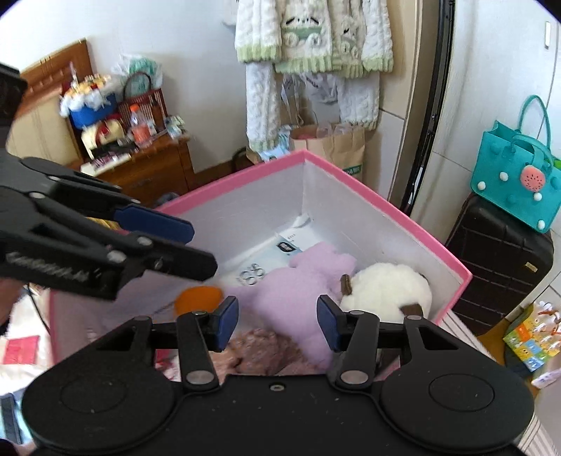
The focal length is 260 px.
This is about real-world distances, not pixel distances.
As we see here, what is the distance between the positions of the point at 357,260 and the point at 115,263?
0.24 meters

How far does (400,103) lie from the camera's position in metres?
0.88

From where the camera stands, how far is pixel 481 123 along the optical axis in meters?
0.58

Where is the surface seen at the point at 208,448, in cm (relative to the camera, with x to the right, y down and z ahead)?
(-1.2, 3.6, 3.5)

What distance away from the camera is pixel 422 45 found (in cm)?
65.4

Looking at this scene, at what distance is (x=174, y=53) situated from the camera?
92.8cm

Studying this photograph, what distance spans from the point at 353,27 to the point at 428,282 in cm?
89.8

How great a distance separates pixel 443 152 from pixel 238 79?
1060 millimetres

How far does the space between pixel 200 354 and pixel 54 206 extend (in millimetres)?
94

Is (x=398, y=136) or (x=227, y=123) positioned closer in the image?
(x=398, y=136)

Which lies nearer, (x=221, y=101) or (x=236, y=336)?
(x=236, y=336)

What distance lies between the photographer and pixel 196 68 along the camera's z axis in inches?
41.03

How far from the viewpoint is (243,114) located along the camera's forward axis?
1.35m

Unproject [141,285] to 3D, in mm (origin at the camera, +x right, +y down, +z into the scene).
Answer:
(-138, 42, 242)

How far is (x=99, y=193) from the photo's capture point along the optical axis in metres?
0.14

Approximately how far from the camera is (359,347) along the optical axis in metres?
0.07

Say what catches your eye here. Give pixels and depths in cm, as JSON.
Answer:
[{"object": "wooden dresser", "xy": [147, 164], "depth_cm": 88.4}, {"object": "white plush", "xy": [389, 291], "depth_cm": 18.3}]

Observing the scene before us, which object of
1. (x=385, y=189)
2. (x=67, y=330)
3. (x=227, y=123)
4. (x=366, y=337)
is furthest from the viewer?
(x=227, y=123)
